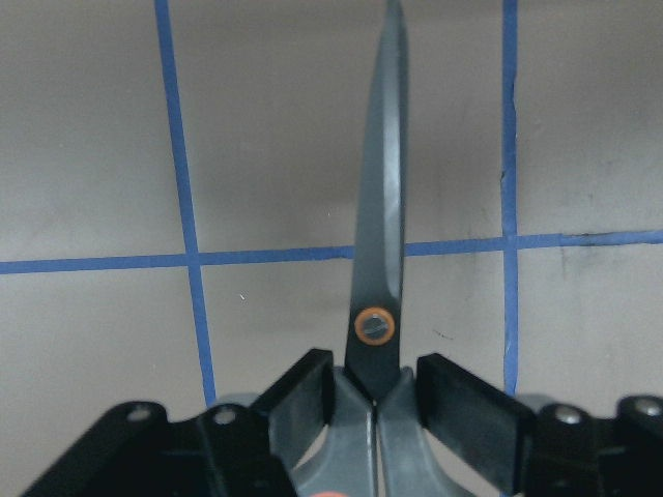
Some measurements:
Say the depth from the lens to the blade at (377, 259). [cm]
13.9 cm
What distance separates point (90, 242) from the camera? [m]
0.356 m
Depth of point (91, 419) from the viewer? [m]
0.376 m
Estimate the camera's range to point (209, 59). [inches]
13.2 in
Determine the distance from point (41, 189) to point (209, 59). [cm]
15.7 cm
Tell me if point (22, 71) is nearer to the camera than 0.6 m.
yep
